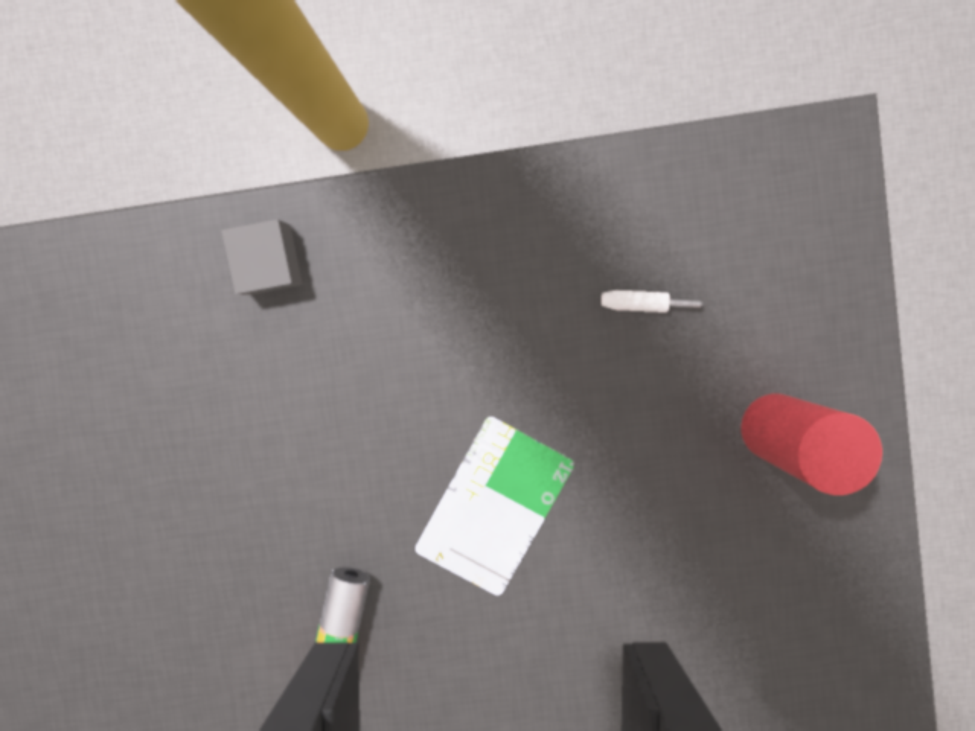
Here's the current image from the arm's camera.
> Ignoring left-right and up-down, how far ahead of the fingers along the approach axis is the plug, in cm?
Around 20.7 cm
> How far ahead of the fingertips, along the approach axis, is the battery, in cm?
Around 19.6 cm
> from the fingertips, is the cylinder under 13 cm away
True or false?
False
> How far is the fingertip position from the block, in cm?
Around 25.3 cm
> What is the full left/right, up/down, forward/back move of the jaws toward the surface at (x=846, y=244), in cm?
18.7 cm right / 11.5 cm up / 21.7 cm forward
